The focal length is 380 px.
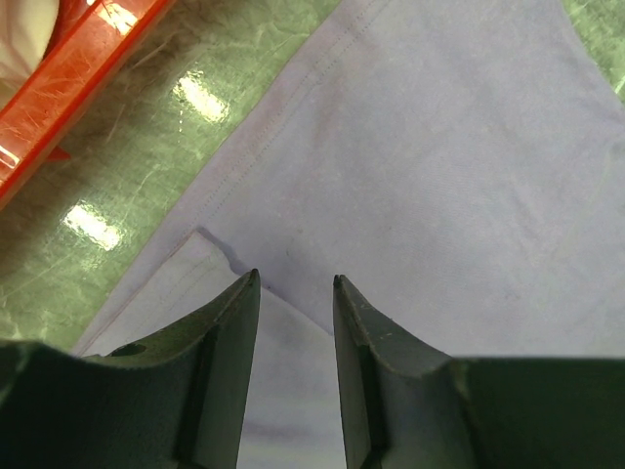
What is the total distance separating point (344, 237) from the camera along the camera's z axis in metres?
0.23

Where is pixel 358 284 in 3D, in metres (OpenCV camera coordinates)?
(0.031, 0.031, 0.245)

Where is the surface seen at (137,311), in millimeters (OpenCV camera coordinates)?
(-93, 40, 204)

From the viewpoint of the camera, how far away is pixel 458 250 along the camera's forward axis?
0.26 m

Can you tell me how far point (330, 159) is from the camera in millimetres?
222

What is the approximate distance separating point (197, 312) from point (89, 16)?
91mm

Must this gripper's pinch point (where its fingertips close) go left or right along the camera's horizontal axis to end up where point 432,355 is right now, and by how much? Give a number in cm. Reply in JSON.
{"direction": "right", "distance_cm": 3.0}

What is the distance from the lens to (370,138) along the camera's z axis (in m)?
0.23

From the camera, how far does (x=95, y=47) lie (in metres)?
0.11

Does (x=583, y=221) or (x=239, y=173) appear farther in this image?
(x=583, y=221)

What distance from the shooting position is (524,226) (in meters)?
0.28

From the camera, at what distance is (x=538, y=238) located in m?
0.28

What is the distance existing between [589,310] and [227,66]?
339 millimetres

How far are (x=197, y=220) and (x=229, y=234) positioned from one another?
19mm

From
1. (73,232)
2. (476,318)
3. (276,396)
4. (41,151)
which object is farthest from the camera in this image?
(476,318)

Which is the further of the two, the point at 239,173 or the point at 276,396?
the point at 276,396

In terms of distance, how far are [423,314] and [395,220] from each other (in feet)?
0.24

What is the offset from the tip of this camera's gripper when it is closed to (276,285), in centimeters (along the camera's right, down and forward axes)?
(-1.4, 1.1, 7.8)

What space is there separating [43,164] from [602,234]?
38.5 cm

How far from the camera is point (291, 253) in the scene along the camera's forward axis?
0.23 m

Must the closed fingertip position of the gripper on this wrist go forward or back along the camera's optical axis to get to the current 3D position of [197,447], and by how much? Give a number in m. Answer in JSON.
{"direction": "back", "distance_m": 0.075}

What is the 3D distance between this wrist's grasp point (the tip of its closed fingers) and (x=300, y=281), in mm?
83

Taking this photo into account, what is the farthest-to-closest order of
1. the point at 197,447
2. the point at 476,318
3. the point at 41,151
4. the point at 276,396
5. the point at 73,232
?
1. the point at 476,318
2. the point at 276,396
3. the point at 73,232
4. the point at 41,151
5. the point at 197,447

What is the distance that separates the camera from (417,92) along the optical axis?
0.754ft

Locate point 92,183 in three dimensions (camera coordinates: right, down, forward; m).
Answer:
(-0.108, -0.027, 0.187)

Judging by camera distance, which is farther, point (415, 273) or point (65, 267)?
point (415, 273)

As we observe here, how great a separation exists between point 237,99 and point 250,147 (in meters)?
0.03
